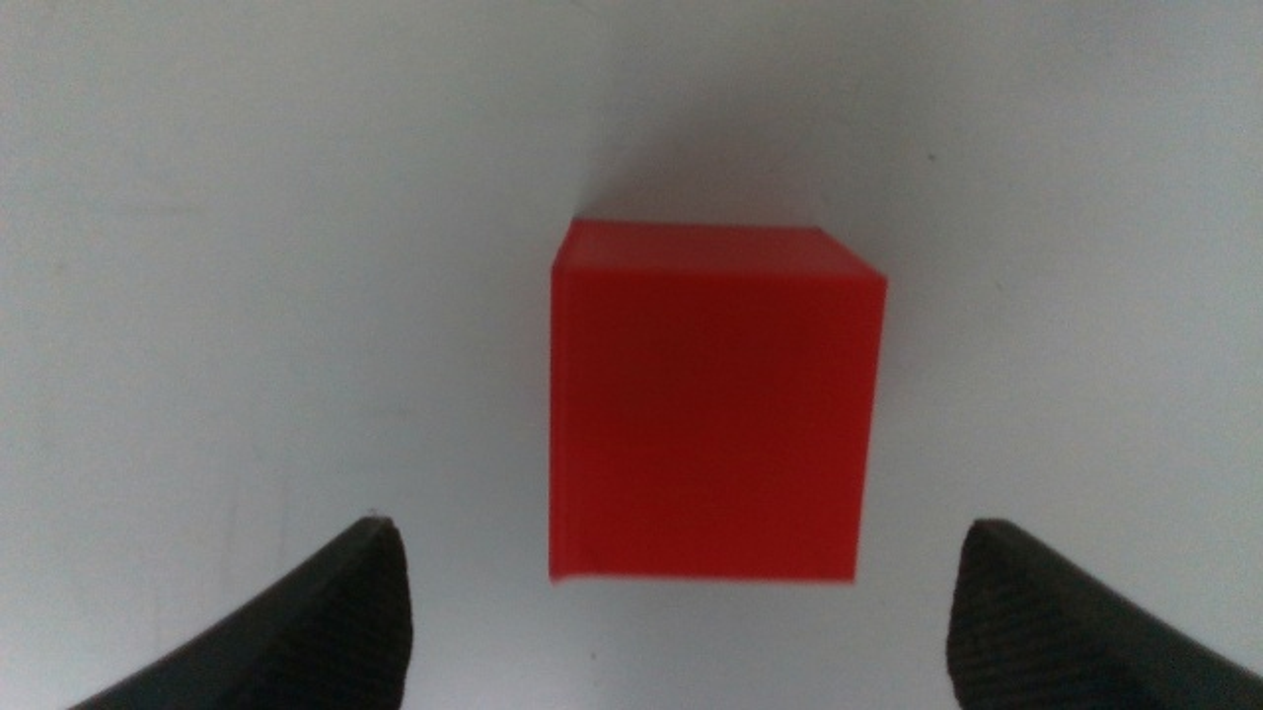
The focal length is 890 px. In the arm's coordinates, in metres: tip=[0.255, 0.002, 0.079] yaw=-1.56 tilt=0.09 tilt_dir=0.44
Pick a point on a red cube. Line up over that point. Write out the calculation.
Red cube: pixel (713, 403)
Spot straight below the gripper: (680, 509)
Offset right in the image ≈ 0.004 m
Offset up in the image ≈ 0.018 m
Image right, in the arm's axes = (cos(yaw), sin(yaw)) = (cos(-1.56), sin(-1.56)) = (0.011, -1.000)
Image up, in the arm's axes = (-sin(yaw), cos(yaw)) = (1.000, 0.011)
Move = offset right × image right + offset up × image up = 0.004 × (0.011, -1.000) + 0.018 × (1.000, 0.011) = (0.018, -0.004) m
Goal = tip + move = (0.255, 0.002) + (0.018, -0.004) = (0.273, -0.002) m
Distance to move = √(0.018² + (-0.004)²) = 0.018 m
Lined up to begin with (within 0.02 m)? 0.018 < 0.02, so yes
